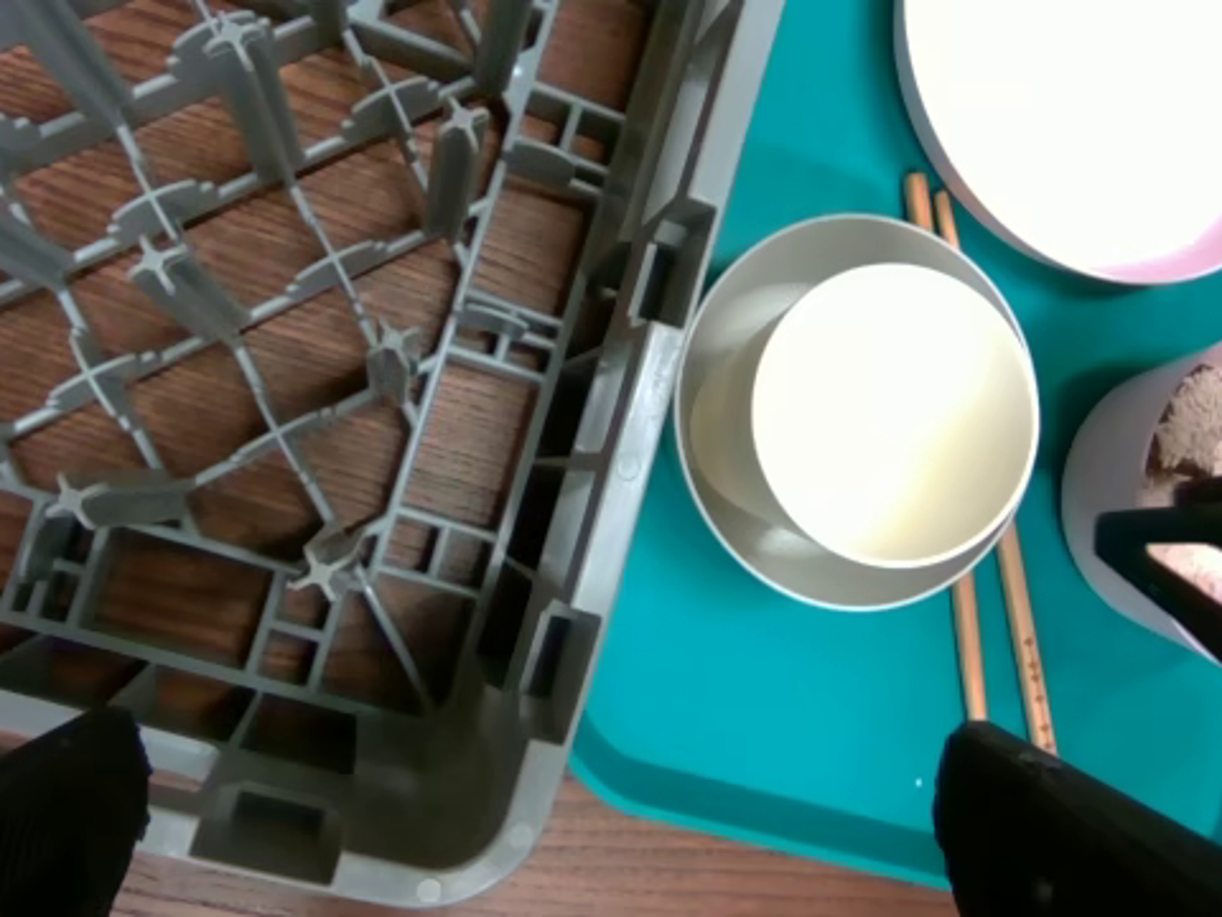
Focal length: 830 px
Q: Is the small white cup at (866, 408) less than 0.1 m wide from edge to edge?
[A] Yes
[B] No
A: A
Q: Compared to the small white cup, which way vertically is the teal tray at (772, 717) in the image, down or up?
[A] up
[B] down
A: B
